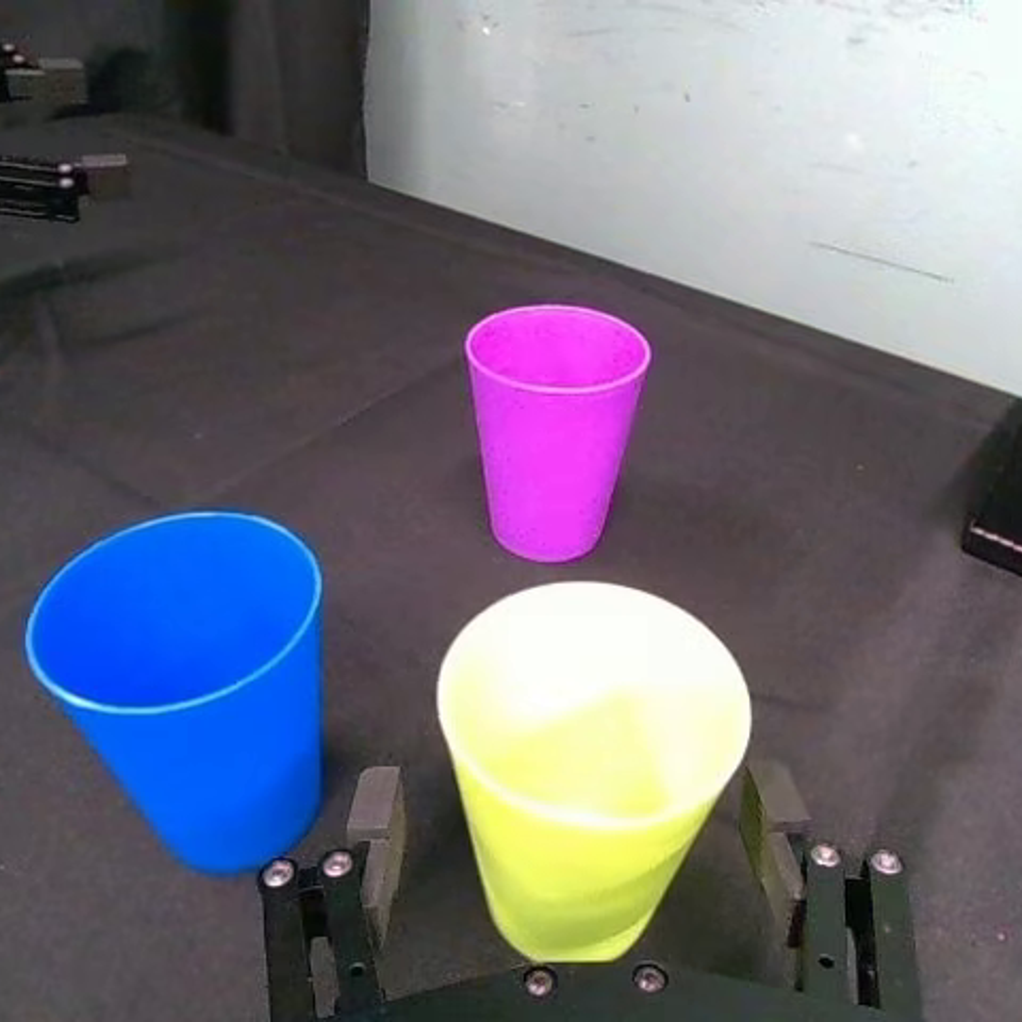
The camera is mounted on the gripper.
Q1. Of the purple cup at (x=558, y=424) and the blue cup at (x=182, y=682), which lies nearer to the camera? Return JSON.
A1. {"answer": "blue cup"}

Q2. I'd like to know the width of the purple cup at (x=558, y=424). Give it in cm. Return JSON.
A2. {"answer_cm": 5.3}

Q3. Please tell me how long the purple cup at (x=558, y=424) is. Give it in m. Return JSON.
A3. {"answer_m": 0.097}

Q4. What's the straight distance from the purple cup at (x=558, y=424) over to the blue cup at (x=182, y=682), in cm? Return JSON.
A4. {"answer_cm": 13.9}

